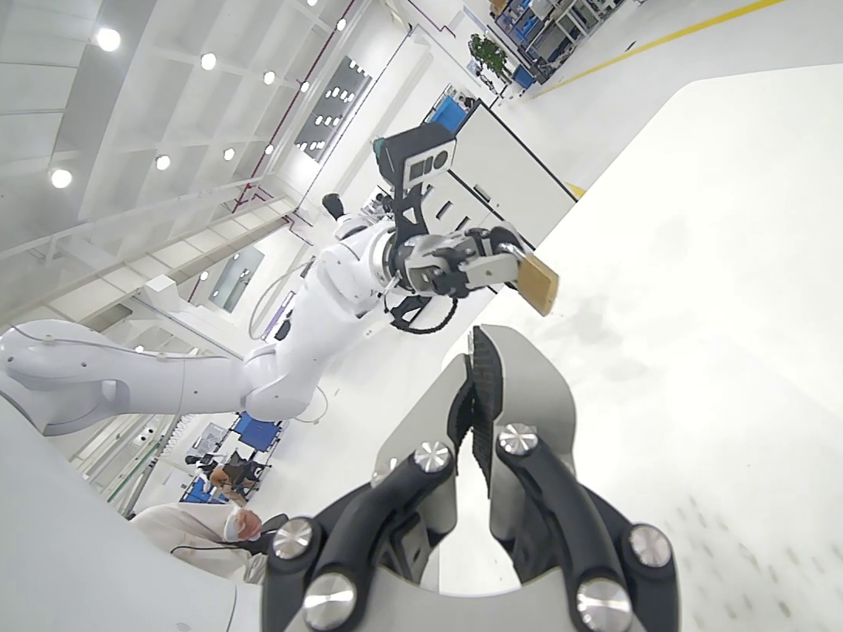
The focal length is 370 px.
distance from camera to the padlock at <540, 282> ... 28.7 centimetres
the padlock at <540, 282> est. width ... 3.9 centimetres
